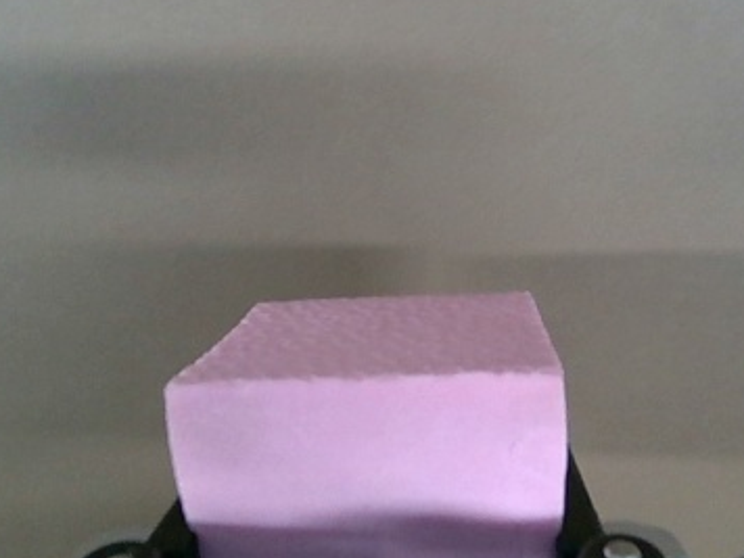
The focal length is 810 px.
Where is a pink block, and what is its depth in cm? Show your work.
Pixel: (368, 446)
Opposite edges: (181, 494), (564, 482)
Size in pixels = √((564 - 181)² + (494 - 482)²) = 383 px
Physical size ≈ 5.7 cm
Distance from the camera = focal length · physical size / size in pixels = 810 · 5.7 / 383 = 12.1 cm
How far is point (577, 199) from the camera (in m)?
0.242
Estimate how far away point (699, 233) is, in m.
0.243
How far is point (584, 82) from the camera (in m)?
0.235
